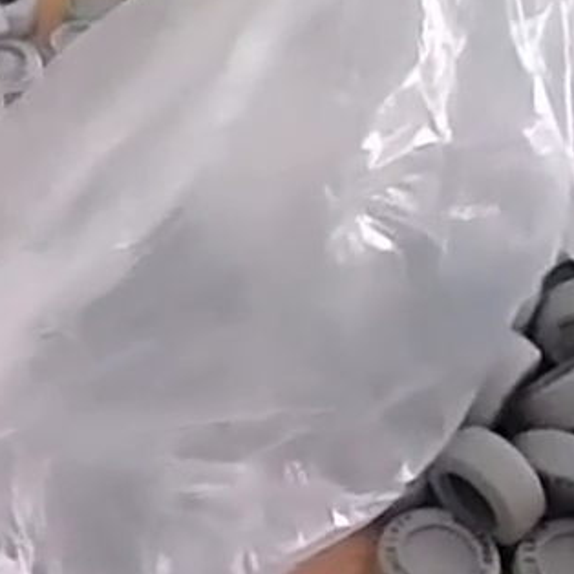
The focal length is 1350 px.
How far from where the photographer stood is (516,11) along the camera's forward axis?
436mm

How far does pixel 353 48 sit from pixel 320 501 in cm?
14.8

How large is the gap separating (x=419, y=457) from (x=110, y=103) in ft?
0.533

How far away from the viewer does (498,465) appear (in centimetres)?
56.0

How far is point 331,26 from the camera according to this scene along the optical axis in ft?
1.400

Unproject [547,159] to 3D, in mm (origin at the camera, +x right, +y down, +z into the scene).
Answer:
(81, -39, 435)

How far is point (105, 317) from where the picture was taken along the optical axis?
18.56 inches

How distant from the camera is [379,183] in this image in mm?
409

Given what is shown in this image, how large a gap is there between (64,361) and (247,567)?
9.8 cm

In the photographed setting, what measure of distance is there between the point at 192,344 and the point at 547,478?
6.87 inches

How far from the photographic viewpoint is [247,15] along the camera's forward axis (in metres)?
0.444

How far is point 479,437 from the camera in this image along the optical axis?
1.850ft

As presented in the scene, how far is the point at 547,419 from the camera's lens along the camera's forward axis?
1.915ft

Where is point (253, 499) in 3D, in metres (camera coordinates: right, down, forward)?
(-0.011, 0.071, 0.449)

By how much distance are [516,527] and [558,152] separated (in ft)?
0.617

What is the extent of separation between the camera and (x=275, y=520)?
44.6 cm

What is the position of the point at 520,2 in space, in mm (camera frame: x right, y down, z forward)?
(73, -89, 444)
